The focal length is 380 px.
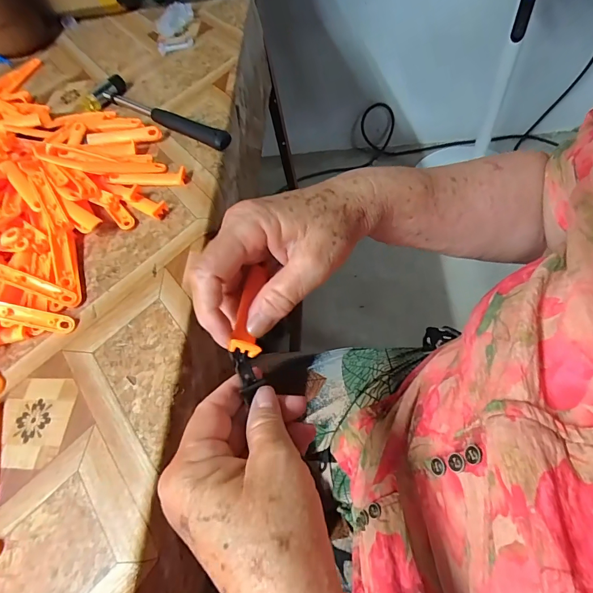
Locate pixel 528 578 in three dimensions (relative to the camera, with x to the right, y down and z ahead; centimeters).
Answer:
(9.7, 11.8, 15.3)

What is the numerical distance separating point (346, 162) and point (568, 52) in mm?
854

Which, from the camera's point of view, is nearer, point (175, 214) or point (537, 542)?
point (537, 542)

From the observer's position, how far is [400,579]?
27.5 cm

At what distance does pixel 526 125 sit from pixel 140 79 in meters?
1.366

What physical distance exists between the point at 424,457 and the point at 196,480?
0.157 metres

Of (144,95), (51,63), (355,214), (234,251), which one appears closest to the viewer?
(234,251)

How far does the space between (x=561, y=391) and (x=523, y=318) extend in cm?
4.2

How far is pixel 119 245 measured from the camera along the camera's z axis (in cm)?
36.8

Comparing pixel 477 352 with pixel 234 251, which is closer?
pixel 234 251

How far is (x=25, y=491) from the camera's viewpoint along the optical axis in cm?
26.6

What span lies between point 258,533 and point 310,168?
64.16 inches

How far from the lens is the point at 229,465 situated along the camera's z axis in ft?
0.614

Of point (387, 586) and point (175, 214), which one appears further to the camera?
point (175, 214)

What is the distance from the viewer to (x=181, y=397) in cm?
28.6

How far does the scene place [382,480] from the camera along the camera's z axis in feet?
0.998

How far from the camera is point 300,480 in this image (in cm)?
17.6

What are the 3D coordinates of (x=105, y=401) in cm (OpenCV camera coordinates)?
(-14.0, 7.7, 28.7)

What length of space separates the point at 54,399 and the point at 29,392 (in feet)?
0.078

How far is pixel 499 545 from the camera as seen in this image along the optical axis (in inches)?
6.50

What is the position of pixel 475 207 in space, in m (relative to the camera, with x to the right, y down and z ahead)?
(0.139, -0.069, 0.283)

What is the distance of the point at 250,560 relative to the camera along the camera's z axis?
0.503 feet

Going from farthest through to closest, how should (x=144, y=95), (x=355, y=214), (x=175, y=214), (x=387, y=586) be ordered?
1. (x=144, y=95)
2. (x=175, y=214)
3. (x=387, y=586)
4. (x=355, y=214)
